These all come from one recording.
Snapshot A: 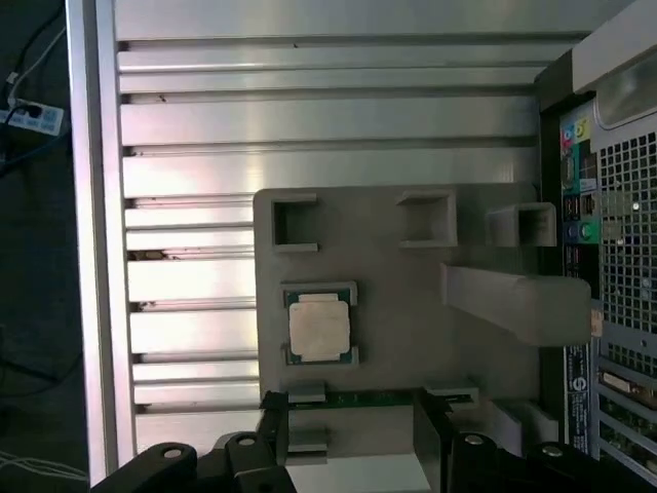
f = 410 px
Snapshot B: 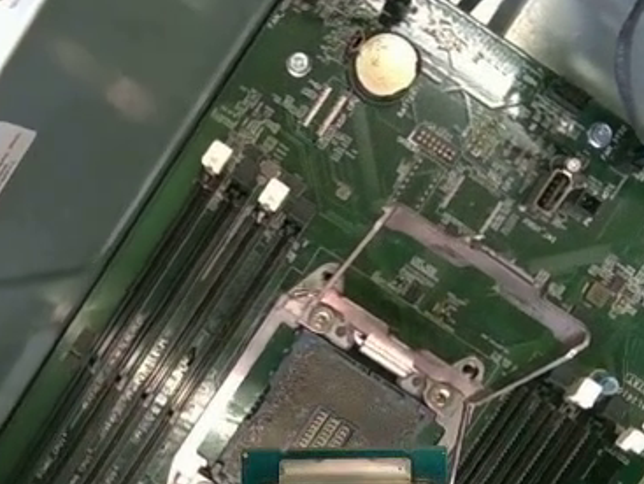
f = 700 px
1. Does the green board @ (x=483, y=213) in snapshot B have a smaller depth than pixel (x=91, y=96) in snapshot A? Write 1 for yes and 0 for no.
1
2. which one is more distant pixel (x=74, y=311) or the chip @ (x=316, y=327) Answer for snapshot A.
pixel (x=74, y=311)
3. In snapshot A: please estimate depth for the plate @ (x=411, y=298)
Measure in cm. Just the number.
30.9
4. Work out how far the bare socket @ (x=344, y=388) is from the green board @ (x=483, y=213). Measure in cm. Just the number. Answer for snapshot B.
7.4
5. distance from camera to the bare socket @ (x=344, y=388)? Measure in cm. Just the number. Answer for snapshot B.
22.7
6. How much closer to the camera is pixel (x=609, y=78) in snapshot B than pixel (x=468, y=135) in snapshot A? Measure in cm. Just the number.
6.5
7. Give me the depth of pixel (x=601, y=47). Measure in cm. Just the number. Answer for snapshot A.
23.3
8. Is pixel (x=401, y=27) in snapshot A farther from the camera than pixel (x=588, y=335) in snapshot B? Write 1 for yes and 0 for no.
1
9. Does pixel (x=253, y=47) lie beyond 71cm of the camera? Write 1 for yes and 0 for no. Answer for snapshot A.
0
